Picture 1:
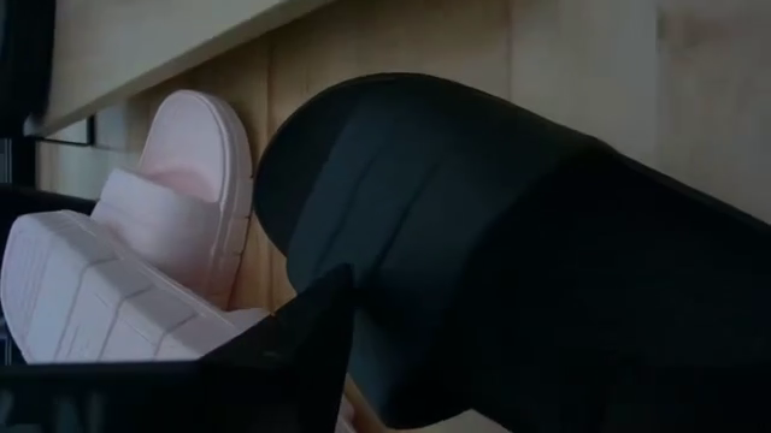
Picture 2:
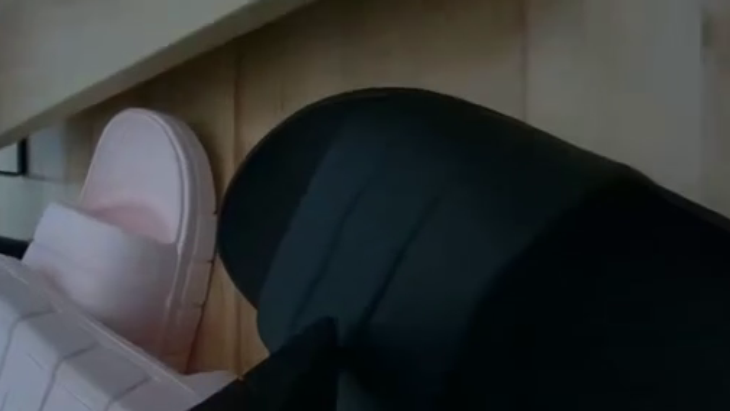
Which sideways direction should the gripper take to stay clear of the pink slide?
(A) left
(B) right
(B) right
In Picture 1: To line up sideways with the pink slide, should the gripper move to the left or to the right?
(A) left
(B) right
(A) left
